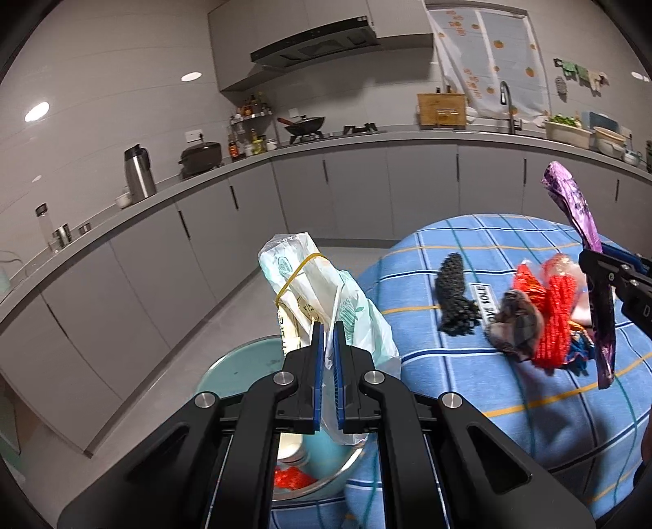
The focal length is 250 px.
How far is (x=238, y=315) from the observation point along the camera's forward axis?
1.369 m

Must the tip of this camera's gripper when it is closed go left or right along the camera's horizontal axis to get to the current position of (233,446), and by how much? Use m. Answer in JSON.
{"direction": "left", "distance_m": 0.023}

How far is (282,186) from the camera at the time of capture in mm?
1755

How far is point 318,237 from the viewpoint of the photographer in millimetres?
1878

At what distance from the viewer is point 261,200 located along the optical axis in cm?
162.6

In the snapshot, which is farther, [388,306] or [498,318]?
[388,306]

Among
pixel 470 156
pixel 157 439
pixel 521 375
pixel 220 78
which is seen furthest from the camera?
pixel 220 78

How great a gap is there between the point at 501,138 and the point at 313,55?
1544 millimetres

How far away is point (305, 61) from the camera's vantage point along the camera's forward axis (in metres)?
1.585

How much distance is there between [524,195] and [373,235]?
1.057 metres

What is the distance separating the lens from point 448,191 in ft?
4.329

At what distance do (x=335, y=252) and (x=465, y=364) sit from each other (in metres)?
1.584

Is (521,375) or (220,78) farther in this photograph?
(220,78)

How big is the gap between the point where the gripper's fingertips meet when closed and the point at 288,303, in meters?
0.042

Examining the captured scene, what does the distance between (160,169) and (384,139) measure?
4.927 ft

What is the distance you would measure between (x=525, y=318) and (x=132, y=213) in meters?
1.222

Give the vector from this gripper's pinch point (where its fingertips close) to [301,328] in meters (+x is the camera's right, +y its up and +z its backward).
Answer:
(-0.016, -0.005, -0.030)

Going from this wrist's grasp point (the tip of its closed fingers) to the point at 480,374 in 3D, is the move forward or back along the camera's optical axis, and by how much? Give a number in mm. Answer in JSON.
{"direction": "forward", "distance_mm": 69}

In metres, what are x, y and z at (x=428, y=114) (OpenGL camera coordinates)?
(0.732, 1.101, -1.463)

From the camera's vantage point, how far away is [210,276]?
1294 millimetres

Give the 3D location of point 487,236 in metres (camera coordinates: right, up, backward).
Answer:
(0.328, 0.064, -0.434)

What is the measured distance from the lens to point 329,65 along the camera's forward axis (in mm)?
1584

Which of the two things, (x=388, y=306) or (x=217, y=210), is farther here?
(x=217, y=210)

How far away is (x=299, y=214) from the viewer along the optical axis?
5.993ft

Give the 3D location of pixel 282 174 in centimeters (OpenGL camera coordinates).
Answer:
(-31.4, 66.3, -169.3)

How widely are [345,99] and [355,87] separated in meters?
0.137

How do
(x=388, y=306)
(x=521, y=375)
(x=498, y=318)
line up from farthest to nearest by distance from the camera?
(x=388, y=306)
(x=498, y=318)
(x=521, y=375)
